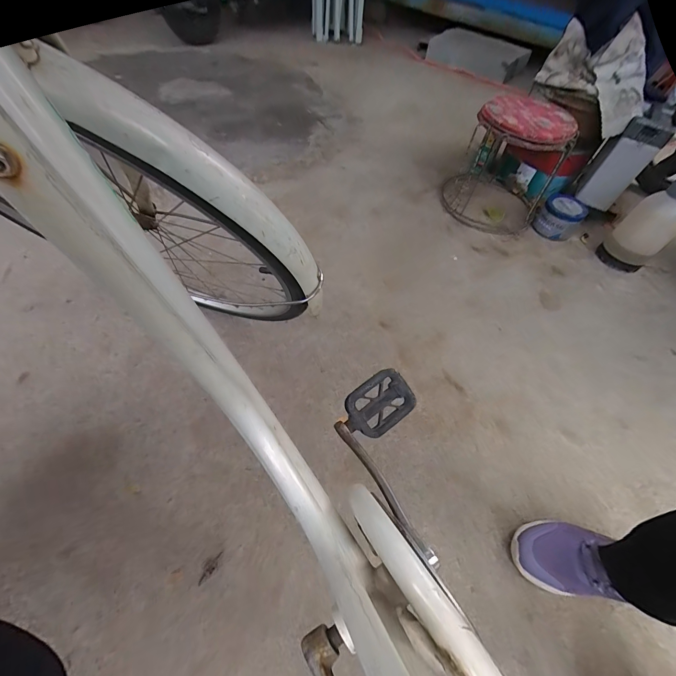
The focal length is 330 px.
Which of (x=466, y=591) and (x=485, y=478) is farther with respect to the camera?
(x=485, y=478)

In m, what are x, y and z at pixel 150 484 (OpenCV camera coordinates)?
(-0.334, 0.261, 0.595)

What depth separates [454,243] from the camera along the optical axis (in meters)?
1.03

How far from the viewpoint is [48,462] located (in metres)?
0.60

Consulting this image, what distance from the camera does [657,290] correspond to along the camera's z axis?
968 millimetres

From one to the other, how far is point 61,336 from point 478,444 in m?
0.92

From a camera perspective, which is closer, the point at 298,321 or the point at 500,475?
the point at 500,475

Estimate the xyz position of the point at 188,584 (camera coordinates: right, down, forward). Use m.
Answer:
(-0.233, 0.385, 0.521)

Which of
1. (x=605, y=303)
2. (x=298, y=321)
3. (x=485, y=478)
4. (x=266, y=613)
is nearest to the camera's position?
(x=266, y=613)

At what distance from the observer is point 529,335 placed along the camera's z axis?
857 mm

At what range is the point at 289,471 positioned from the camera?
313 mm

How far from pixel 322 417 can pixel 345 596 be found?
18.14 inches

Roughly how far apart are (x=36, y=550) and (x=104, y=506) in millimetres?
103

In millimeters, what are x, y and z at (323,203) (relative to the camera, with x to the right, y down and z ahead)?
(-48, -446, 1106)

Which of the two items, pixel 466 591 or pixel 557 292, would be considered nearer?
pixel 466 591

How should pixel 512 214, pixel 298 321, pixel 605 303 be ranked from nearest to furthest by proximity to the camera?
1. pixel 298 321
2. pixel 605 303
3. pixel 512 214

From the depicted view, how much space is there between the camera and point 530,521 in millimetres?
599

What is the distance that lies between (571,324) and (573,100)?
713 mm

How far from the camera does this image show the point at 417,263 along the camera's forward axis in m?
0.98

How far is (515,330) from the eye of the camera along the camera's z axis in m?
0.86

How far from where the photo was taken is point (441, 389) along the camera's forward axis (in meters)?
0.74

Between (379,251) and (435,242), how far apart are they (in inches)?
7.53

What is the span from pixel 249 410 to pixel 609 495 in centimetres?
73.4
